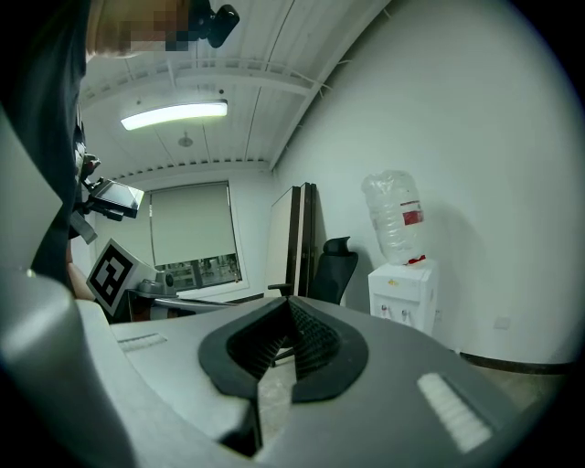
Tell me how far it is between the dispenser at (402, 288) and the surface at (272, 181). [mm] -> Looks like 2865 millimeters.
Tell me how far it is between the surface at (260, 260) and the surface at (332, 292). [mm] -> Looks like 1729 millimeters.
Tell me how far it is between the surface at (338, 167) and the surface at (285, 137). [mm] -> Looks like 1199 millimeters.
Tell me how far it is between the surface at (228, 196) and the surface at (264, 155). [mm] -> Looks like 1106 millimeters.
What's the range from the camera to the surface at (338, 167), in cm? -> 131.6 centimeters, roughly.
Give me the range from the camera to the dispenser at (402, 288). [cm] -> 46.9 centimeters.
